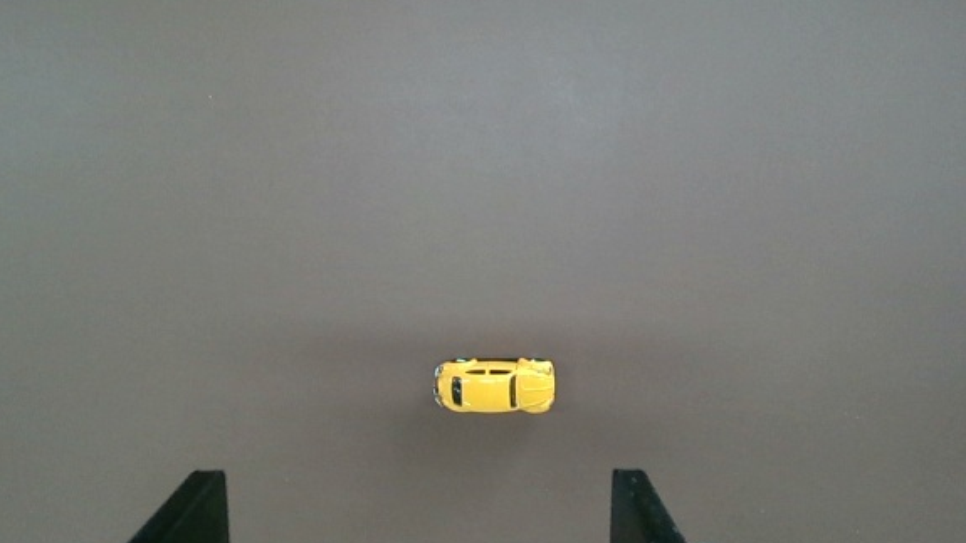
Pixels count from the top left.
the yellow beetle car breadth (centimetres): 5
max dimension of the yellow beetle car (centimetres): 11
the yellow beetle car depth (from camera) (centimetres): 57
